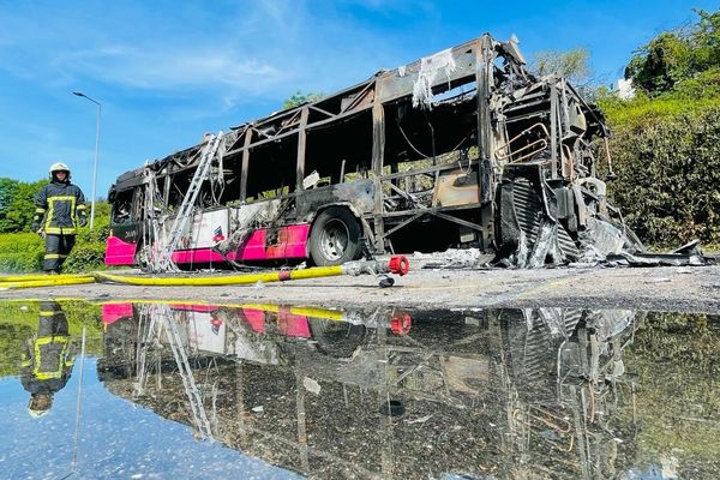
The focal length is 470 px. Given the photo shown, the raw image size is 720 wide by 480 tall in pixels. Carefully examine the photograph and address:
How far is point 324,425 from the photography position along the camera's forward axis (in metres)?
1.40

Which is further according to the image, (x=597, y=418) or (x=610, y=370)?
(x=610, y=370)

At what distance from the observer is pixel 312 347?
2.45m

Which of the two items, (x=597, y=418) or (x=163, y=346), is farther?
(x=163, y=346)

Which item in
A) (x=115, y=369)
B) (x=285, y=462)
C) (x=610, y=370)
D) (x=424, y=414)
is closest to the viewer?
(x=285, y=462)

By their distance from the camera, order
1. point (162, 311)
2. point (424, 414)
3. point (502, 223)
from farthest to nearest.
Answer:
point (502, 223), point (162, 311), point (424, 414)

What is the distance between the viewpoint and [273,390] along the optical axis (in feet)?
5.74

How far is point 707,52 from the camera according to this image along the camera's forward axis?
19.6 m

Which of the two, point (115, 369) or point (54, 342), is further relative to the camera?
point (54, 342)

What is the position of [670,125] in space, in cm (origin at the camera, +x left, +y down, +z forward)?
(-676, -250, 1013)

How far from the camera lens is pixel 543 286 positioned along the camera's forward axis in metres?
4.06

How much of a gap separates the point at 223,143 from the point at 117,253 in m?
4.47

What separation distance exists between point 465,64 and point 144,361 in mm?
5805

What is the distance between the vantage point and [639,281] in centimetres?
412

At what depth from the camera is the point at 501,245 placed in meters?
6.26

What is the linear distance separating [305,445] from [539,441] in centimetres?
62

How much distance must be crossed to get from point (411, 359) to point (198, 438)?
1.02 m

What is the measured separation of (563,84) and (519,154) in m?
1.21

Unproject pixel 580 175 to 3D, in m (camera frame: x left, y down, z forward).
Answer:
(-3.66, -1.07, 7.74)

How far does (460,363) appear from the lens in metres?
2.00

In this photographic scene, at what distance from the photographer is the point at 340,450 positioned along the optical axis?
4.03ft

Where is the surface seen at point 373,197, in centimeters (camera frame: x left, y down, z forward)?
(-22, -67, 729)

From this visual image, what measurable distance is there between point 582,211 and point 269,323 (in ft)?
15.9
